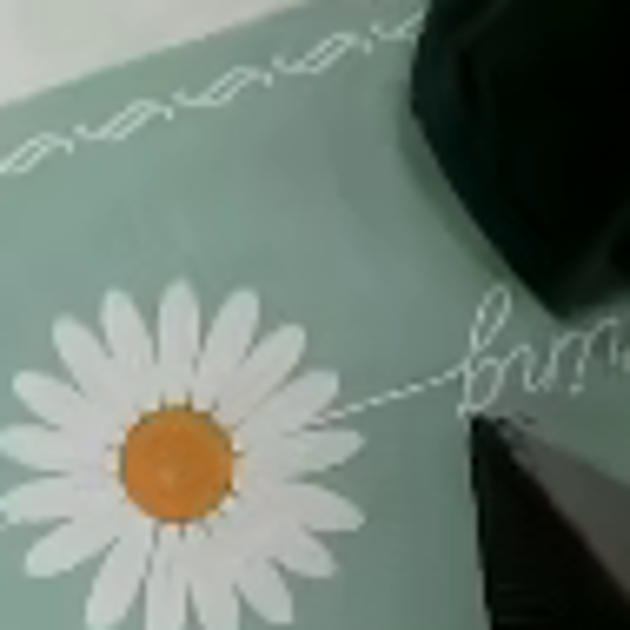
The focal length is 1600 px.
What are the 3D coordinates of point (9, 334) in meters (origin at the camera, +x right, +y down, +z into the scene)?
(-0.101, 0.007, 0.523)

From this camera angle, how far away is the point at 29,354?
52.4 centimetres

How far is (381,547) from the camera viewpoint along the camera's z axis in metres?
0.531

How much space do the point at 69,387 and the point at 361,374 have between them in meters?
0.096

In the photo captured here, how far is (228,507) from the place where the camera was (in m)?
0.528

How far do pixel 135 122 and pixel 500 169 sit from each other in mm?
120

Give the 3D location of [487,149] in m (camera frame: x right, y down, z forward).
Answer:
(0.055, -0.053, 0.513)

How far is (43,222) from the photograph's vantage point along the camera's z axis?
0.524 meters

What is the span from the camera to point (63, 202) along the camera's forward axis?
0.524 meters

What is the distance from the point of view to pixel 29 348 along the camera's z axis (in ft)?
1.718

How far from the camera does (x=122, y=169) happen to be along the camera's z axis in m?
0.525

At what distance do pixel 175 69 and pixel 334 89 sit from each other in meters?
0.053

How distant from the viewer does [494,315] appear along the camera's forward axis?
1.748 feet

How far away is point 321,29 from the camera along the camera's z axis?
1.736 ft

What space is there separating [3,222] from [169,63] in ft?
0.251

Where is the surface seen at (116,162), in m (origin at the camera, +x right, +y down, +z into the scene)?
(-0.066, -0.051, 0.525)

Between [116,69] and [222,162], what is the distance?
47 millimetres

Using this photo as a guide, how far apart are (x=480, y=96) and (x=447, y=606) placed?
167mm
